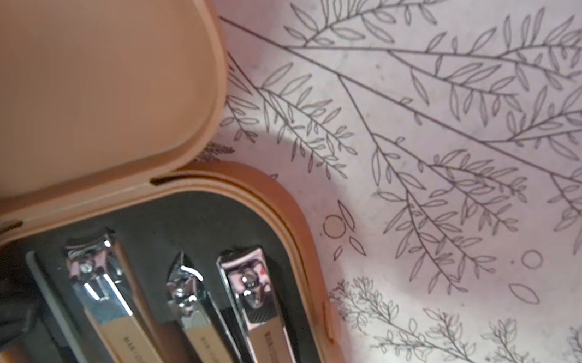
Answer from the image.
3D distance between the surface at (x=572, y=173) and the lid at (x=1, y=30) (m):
0.152
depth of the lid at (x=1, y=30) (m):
0.094
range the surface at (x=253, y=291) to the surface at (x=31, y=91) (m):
0.075
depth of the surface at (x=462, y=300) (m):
0.115
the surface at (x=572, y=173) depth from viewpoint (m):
0.101
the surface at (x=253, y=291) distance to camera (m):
0.110
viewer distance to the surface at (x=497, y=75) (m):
0.099
